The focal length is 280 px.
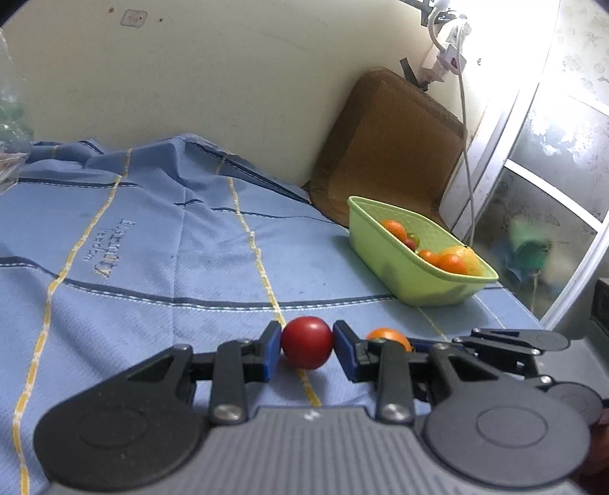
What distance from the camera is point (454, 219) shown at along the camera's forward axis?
67.5 centimetres

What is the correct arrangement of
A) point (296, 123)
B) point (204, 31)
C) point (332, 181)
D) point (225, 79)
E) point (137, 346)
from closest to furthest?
point (137, 346) → point (204, 31) → point (225, 79) → point (296, 123) → point (332, 181)

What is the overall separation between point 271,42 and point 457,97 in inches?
17.07

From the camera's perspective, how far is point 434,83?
0.452 meters

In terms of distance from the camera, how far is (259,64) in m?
0.325

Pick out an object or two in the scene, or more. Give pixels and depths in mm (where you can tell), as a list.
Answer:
- white cable (463, 101)
- brown cushion (392, 152): 492 mm
- red tomato (306, 342): 139 mm
- blue cloth (152, 267): 181 mm
- green basket (384, 251): 279 mm

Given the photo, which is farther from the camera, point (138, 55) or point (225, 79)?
point (225, 79)

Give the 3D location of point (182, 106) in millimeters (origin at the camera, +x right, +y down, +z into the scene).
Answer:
(-177, -212, 318)

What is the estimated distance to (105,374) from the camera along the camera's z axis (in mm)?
104

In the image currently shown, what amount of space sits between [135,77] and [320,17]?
0.277m

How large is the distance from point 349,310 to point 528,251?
0.581 metres

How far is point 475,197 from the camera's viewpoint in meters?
0.641

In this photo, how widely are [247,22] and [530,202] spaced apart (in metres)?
0.688

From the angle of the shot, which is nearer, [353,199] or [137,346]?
[137,346]

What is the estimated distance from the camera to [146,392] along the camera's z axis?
6.0 cm

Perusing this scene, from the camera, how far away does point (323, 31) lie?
0.322m

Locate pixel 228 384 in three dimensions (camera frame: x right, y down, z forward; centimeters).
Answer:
(-2.3, 3.5, 7.3)

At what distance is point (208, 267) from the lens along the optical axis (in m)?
0.206
